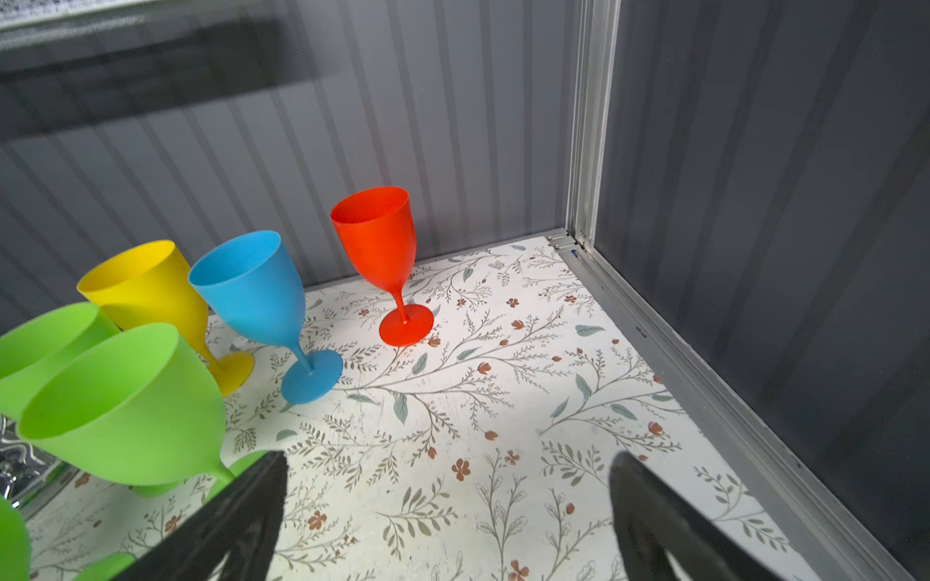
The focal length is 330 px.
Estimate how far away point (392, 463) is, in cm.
30.3
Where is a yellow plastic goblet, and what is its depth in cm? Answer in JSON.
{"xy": [140, 289], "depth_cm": 30.6}
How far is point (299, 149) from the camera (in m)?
0.465
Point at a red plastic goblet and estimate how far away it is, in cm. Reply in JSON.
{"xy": [363, 228], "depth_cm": 31.1}
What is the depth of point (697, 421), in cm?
29.5
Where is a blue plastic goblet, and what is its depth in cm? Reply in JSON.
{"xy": [243, 277], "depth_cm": 27.3}
